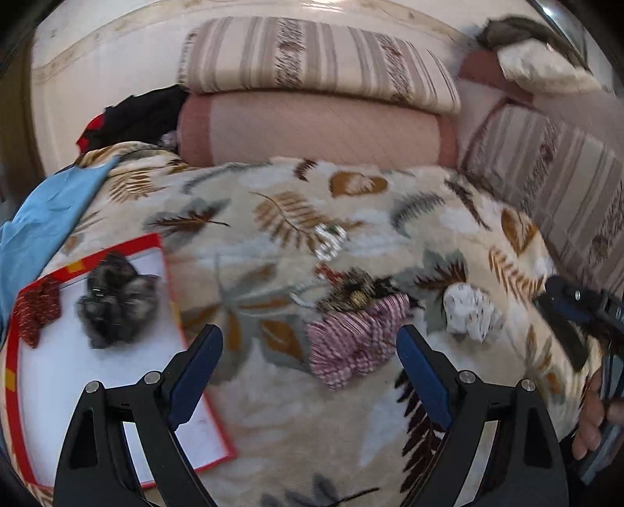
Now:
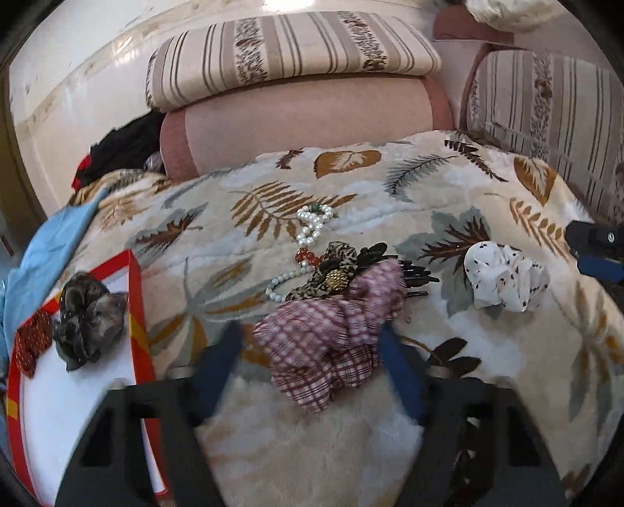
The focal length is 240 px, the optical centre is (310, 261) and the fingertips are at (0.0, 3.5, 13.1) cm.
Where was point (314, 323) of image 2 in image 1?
[354, 331]
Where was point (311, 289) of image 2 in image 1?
[339, 303]
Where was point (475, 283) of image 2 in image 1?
[450, 315]
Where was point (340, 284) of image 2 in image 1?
[361, 303]
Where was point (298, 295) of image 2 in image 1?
[332, 306]
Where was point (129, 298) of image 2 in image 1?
[164, 284]
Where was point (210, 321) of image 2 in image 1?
[244, 314]
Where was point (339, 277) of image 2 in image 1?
[361, 297]
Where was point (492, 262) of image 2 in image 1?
[465, 301]
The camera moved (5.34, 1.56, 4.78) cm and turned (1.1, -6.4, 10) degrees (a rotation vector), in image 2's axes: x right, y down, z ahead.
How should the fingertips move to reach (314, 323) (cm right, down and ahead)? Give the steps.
Match in image 1: (354, 331)
Lens distortion: small
Corrected for the turn = (354, 331) rotated by (-1.1, 6.4, -10) degrees = (395, 327)
Parallax in x = 395 - 314 = 81 px
Pixels from centre = 395 - 310 = 85 px
Depth = (focal length * move right - pixels from centre * move ahead) / parallax = (240 * 5.34 - 85 * 4.78) / 81 = (1281.6 - 406.3) / 81 = 875.3 / 81 = 10.8 cm
Right of the camera = (x - centre x) * depth / focal length = (314 - 310) * 10.8 / 240 = 0.2 cm
Down from the camera = (y - centre y) * depth / focal length = (323 - 261) * 10.8 / 240 = 2.8 cm
Offset = (right, down, depth) - fingertips = (0.2, 2.8, 10.8) - (0.0, 3.5, 13.1) = (0.2, -0.7, -2.3) cm
Between the fingers? maybe
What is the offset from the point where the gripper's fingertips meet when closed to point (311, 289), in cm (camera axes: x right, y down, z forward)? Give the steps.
Match in image 1: (339, 303)
Lens distortion: small
Corrected for the turn = (339, 303) rotated by (-1.1, 6.4, -10) degrees = (374, 301)
Parallax in x = 374 - 311 = 63 px
Pixels from centre = 374 - 310 = 64 px
Depth = (focal length * move right - pixels from centre * move ahead) / parallax = (240 * 5.34 - 64 * 4.78) / 63 = (1281.6 - 305.92) / 63 = 975.68 / 63 = 15.5 cm
Right of the camera = (x - centre x) * depth / focal length = (311 - 310) * 15.5 / 240 = 0.1 cm
Down from the camera = (y - centre y) * depth / focal length = (289 - 261) * 15.5 / 240 = 1.8 cm
Offset = (right, down, depth) - fingertips = (0.1, 1.8, 15.5) - (0.0, 3.5, 13.1) = (0.1, -1.7, 2.4) cm
Between the fingers? no
